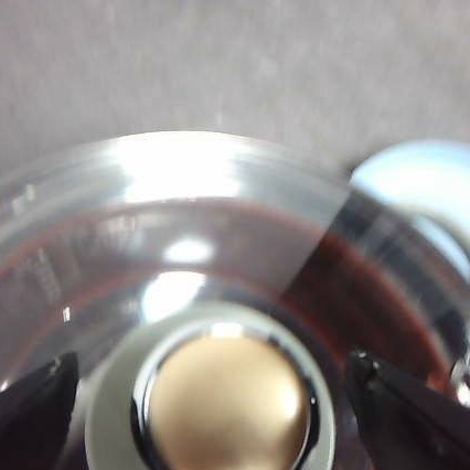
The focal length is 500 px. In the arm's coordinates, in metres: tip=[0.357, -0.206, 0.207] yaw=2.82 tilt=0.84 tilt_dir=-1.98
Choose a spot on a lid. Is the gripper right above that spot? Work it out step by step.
Lid: at (275, 286)
Where the gripper would land: (217, 386)
Gap right in the image ≈ 0.040 m
Gap up in the image ≈ 0.077 m
Image right, in the arm's axes = (cos(yaw), sin(yaw)) = (cos(2.82), sin(2.82)) = (-0.949, 0.316)
Image up, in the arm's axes = (-sin(yaw), cos(yaw)) = (-0.316, -0.949)
Move = gap right · image right + gap up · image up = 0.040 · (-0.949, 0.316) + 0.077 · (-0.316, -0.949) = (-0.062, -0.060) m
New position = tip + move = (0.357, -0.206) + (-0.062, -0.060) = (0.295, -0.266) m
Length of the move = √((-0.062)² + (-0.060)²) = 0.086 m
Lined up (within 0.02 m)? 0.086 ≥ 0.02, so no
